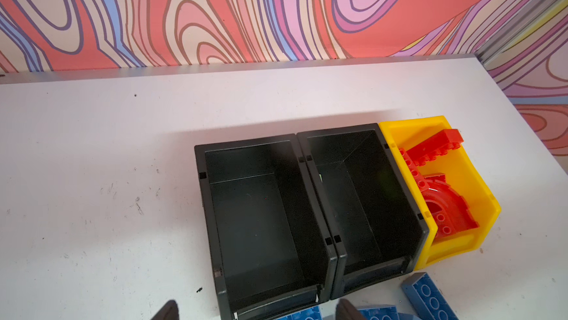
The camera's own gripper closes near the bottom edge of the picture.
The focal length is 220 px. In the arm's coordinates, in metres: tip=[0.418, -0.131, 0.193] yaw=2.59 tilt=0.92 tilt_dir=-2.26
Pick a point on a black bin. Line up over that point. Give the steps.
Black bin: at (274, 257)
Spot straight below the gripper: (232, 307)
Error right in the picture ≈ 0.056 m
Error up in the picture ≈ 0.052 m
Picture right, in the arm's axes = (cos(yaw), sin(yaw)) = (cos(2.59), sin(2.59)) = (-0.852, 0.524)
Picture up, in the arm's axes = (-sin(yaw), cos(yaw)) = (-0.524, -0.852)
Move = error right · picture right + error up · picture up = 0.056 · (-0.852, 0.524) + 0.052 · (-0.524, -0.852) = (-0.075, -0.015) m
Goal = tip + move = (0.418, -0.131) + (-0.075, -0.015) = (0.343, -0.146) m
Length of the move = √((-0.075)² + (-0.015)²) = 0.076 m
Already lined up (within 0.02 m)? 0.076 ≥ 0.02, so no
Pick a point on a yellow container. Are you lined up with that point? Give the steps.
Yellow container: at (406, 132)
Spot straight below the gripper: (232, 307)
Error right in the picture ≈ 0.248 m
Error up in the picture ≈ 0.212 m
Picture right, in the arm's axes = (cos(yaw), sin(yaw)) = (cos(2.59), sin(2.59)) = (-0.852, 0.524)
Picture up, in the arm's axes = (-sin(yaw), cos(yaw)) = (-0.524, -0.852)
Move = error right · picture right + error up · picture up = 0.248 · (-0.852, 0.524) + 0.212 · (-0.524, -0.852) = (-0.322, -0.051) m
Goal = tip + move = (0.418, -0.131) + (-0.322, -0.051) = (0.096, -0.182) m
Length of the move = √((-0.322)² + (-0.051)²) = 0.326 m
Lined up (within 0.02 m)? 0.326 ≥ 0.02, so no
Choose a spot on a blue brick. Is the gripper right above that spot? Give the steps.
Blue brick: at (421, 291)
Spot straight below the gripper: (232, 307)
Error right in the picture ≈ 0.245 m
Error up in the picture ≈ 0.012 m
Picture right, in the arm's axes = (cos(yaw), sin(yaw)) = (cos(2.59), sin(2.59)) = (-0.852, 0.524)
Picture up, in the arm's axes = (-sin(yaw), cos(yaw)) = (-0.524, -0.852)
Move = error right · picture right + error up · picture up = 0.245 · (-0.852, 0.524) + 0.012 · (-0.524, -0.852) = (-0.215, 0.118) m
Goal = tip + move = (0.418, -0.131) + (-0.215, 0.118) = (0.203, -0.013) m
Length of the move = √((-0.215)² + 0.118²) = 0.245 m
Lined up (within 0.02 m)? 0.245 ≥ 0.02, so no
